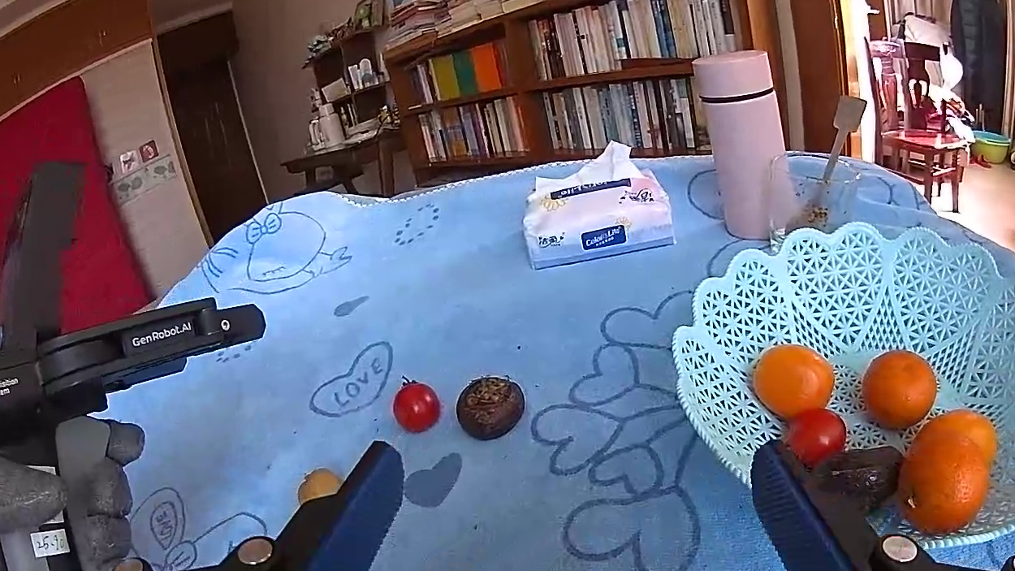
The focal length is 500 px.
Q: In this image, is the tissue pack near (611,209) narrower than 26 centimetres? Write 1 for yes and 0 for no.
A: 1
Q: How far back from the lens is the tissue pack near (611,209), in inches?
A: 16.3 inches
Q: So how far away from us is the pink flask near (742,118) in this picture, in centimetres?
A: 35.6 centimetres
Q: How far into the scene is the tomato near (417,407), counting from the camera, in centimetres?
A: 27.8 centimetres
